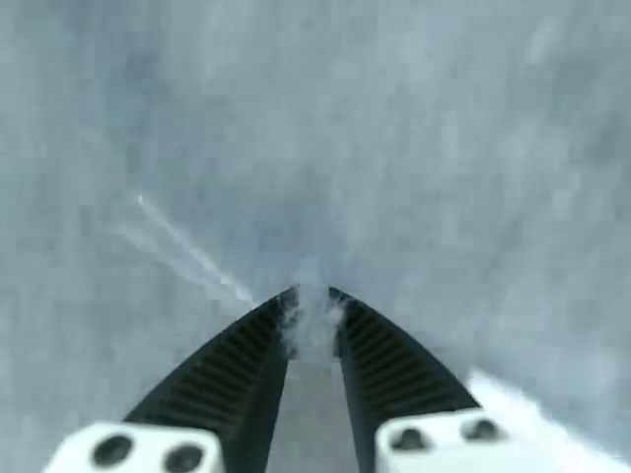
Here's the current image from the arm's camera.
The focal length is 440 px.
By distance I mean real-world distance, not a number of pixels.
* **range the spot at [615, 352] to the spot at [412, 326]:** 5 centimetres
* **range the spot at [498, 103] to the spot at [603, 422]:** 8 centimetres
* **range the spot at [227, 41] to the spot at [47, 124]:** 6 centimetres
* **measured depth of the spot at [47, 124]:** 13 centimetres
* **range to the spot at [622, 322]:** 10 centimetres
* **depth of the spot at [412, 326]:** 12 centimetres
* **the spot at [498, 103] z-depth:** 10 centimetres
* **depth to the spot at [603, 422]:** 11 centimetres
